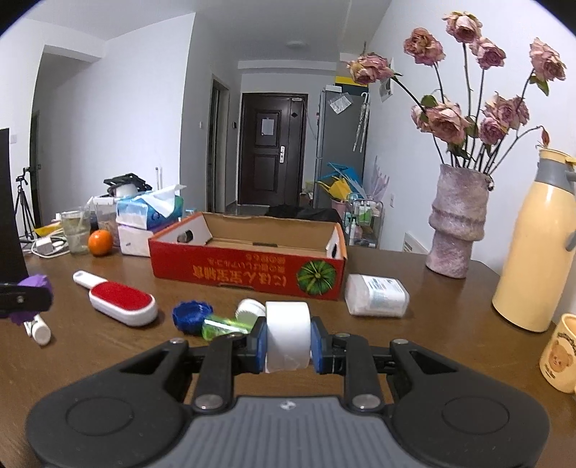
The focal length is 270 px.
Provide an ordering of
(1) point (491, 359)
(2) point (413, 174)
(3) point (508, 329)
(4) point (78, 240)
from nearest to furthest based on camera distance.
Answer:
(1) point (491, 359)
(3) point (508, 329)
(4) point (78, 240)
(2) point (413, 174)

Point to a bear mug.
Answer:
(562, 355)

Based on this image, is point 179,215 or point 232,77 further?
point 232,77

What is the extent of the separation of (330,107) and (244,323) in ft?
9.792

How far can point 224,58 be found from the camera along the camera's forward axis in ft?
10.074

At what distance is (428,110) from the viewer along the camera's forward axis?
33.9 centimetres

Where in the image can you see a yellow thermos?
(533, 245)

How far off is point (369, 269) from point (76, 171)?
3.795 m

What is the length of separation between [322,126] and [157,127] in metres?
1.828

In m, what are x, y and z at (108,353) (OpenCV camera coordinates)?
(-0.211, 0.109, 0.248)

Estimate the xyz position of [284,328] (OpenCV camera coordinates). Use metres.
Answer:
(-0.003, 0.035, 0.135)

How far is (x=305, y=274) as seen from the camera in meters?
0.395

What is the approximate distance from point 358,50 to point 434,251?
11.631ft

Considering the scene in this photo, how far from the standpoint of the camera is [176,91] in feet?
7.320

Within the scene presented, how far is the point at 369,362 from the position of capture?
7.6 cm

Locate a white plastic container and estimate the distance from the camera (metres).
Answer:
(376, 295), 0.350 metres

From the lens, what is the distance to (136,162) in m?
2.514

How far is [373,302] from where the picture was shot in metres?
0.350

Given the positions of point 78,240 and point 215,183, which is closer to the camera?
point 78,240

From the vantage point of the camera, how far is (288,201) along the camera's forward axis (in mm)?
4760
